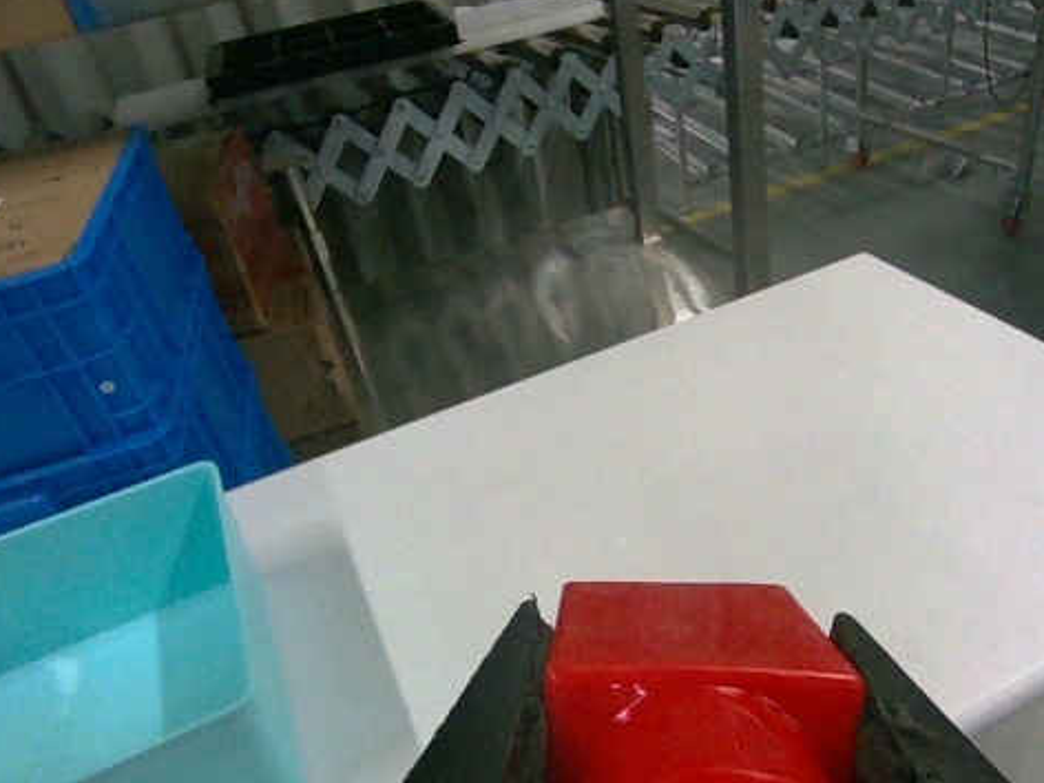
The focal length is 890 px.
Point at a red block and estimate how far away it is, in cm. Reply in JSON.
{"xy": [702, 770], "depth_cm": 7.2}
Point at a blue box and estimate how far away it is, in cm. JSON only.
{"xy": [71, 646], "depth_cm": 62.0}
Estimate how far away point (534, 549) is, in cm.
64.5
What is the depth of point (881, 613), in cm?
55.2
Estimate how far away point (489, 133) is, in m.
1.670
